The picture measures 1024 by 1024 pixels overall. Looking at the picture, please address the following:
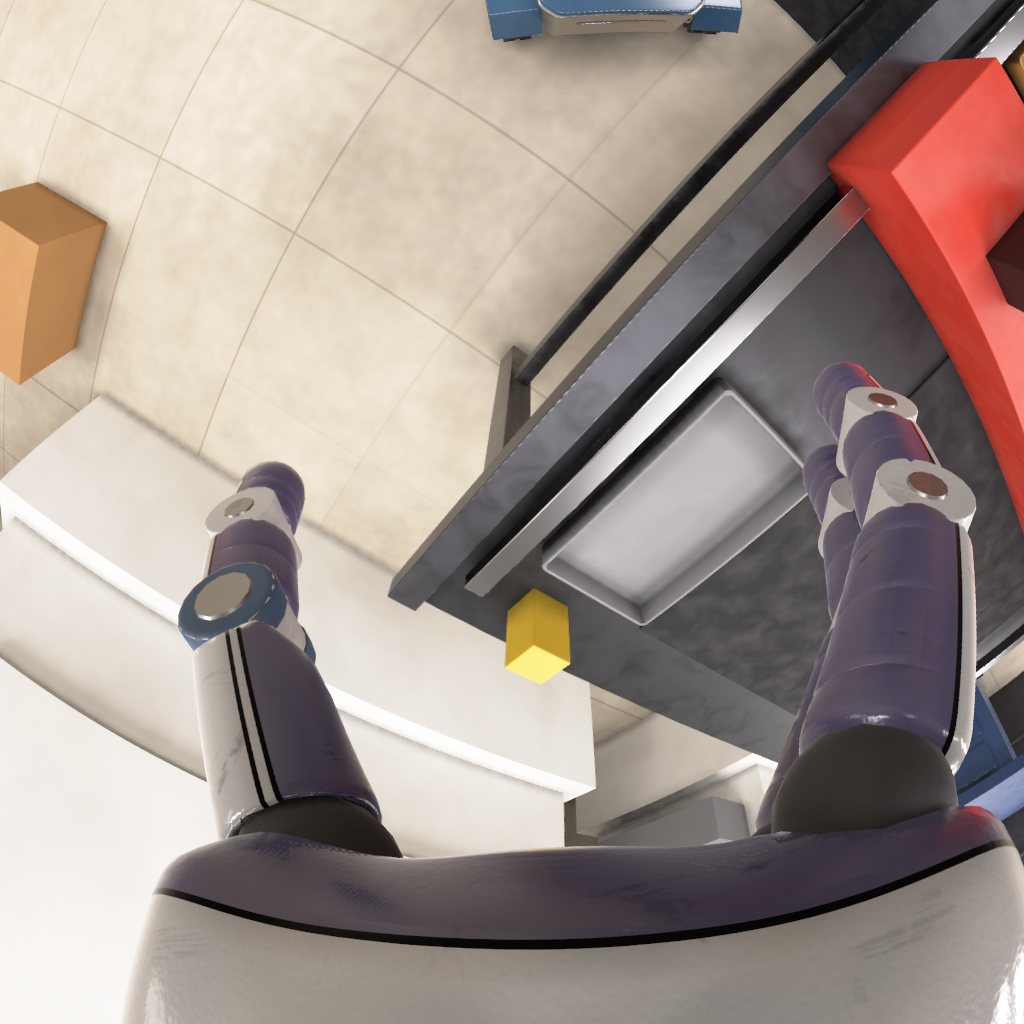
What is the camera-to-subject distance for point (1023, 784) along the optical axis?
1.464 meters

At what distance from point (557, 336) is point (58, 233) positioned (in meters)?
1.402

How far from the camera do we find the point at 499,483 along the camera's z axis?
22.71 inches

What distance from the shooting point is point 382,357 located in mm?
1391

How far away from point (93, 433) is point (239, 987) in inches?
74.68

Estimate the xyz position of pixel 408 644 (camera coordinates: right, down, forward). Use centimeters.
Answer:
(-34.0, 43.5, 168.8)

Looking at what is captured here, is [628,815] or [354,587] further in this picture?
[628,815]

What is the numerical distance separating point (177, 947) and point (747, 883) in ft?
0.139

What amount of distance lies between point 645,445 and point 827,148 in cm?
36.7

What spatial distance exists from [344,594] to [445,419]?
25.86 inches

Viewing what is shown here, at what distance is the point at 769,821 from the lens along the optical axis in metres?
0.057

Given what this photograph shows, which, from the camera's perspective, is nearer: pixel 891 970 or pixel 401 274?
pixel 891 970

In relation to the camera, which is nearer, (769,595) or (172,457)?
(769,595)

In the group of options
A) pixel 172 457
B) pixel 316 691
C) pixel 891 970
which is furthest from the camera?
pixel 172 457

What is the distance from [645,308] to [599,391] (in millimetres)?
95

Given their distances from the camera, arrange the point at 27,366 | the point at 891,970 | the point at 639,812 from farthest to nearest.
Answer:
the point at 639,812 → the point at 27,366 → the point at 891,970

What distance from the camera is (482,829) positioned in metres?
1.471

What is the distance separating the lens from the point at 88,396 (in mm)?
1452

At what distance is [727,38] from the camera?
83.1cm

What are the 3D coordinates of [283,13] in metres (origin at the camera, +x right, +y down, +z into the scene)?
(-0.560, -1.221, 0.806)

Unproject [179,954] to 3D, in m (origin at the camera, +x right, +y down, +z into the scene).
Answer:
(-0.025, 0.033, 0.024)

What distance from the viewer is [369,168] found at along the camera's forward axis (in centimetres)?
108.1

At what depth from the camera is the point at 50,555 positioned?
111.1 cm
